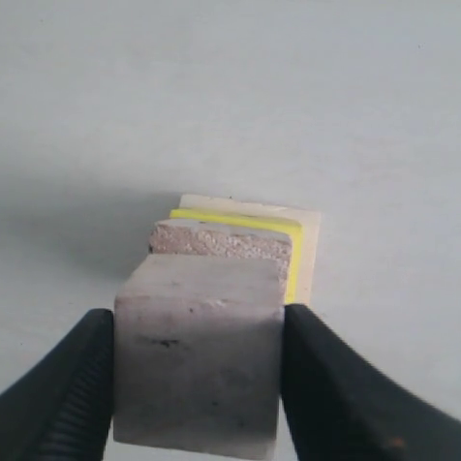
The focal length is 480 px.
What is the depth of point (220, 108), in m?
0.355
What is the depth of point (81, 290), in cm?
38.2
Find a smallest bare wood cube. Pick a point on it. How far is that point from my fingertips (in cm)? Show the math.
Where the fingertips would meet: at (197, 344), depth ≈ 12.0 cm
Smallest bare wood cube: at (199, 318), depth ≈ 10.5 cm
Forward = object depth - fingertip depth = 10.5 - 12.0 = -1.5 cm
Right of the fingertips ≈ 0.0 cm
Down from the fingertips ≈ -1.0 cm
Total distance = √(forward² + right² + down²) = √((-1.5)² + 0.0² + (-1.0)²) = 1.8 cm
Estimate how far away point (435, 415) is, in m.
0.069
